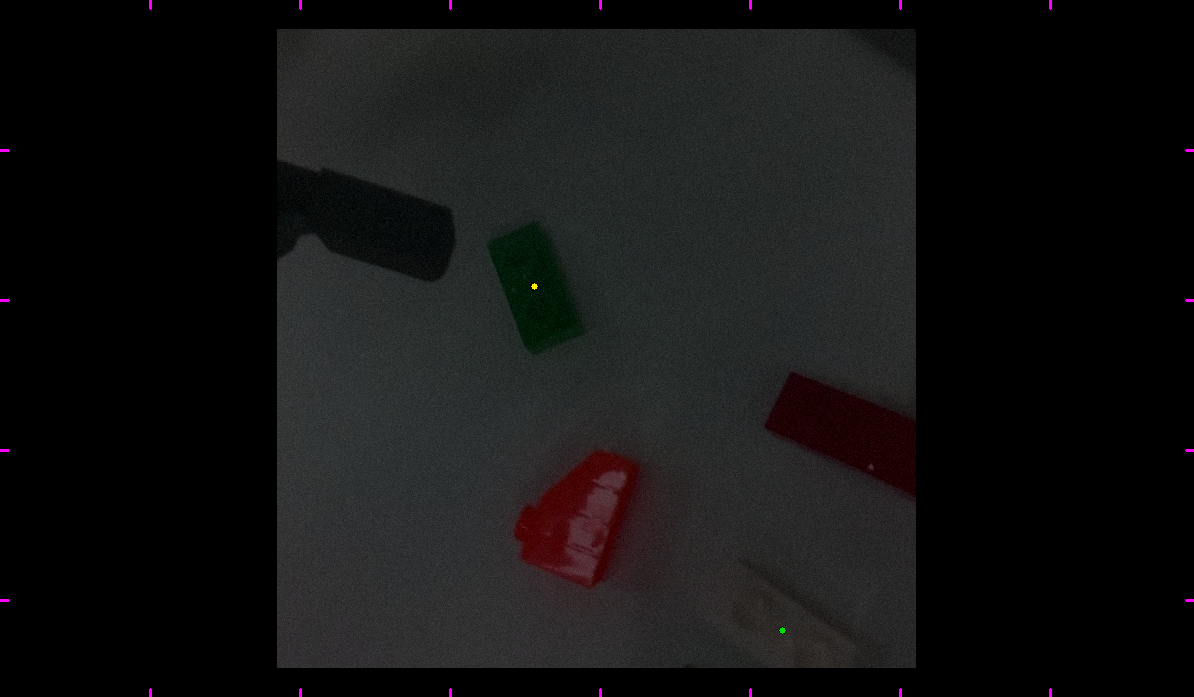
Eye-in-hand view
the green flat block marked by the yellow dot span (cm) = 3.3
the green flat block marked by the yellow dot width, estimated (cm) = 1.6
